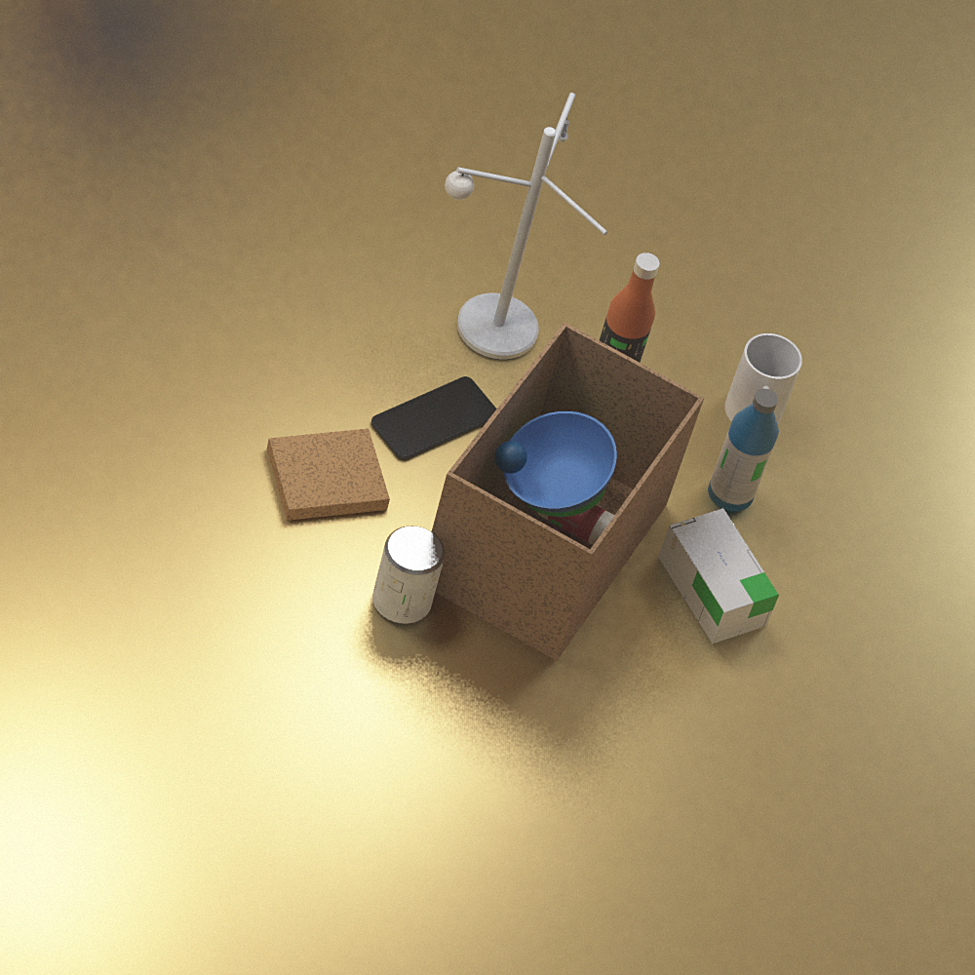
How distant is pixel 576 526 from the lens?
4128 mm

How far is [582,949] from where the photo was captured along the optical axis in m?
3.789

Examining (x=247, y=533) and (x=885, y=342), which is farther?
(x=885, y=342)

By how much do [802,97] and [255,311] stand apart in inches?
36.76

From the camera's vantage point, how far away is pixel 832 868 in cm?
391.8

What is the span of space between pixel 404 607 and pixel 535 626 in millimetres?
163

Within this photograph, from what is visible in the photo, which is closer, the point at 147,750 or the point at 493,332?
the point at 147,750

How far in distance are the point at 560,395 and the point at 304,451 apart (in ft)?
1.091

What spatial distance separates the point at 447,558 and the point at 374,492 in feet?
0.534

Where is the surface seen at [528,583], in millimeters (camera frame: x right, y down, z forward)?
(50, 116, 3963)

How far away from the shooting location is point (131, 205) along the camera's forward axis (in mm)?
4377

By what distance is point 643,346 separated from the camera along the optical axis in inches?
167.62

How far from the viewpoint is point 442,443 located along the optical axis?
421.2 cm

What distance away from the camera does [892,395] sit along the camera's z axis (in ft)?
14.449

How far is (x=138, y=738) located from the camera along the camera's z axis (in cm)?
386.1

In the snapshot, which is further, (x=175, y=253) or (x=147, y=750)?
(x=175, y=253)

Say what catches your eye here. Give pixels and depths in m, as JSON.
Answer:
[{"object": "mug", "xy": [764, 371], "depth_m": 4.335}, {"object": "ball", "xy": [459, 185], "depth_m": 4.088}]

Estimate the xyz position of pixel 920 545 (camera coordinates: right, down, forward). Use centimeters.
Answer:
(56.2, 7.5, 425.1)
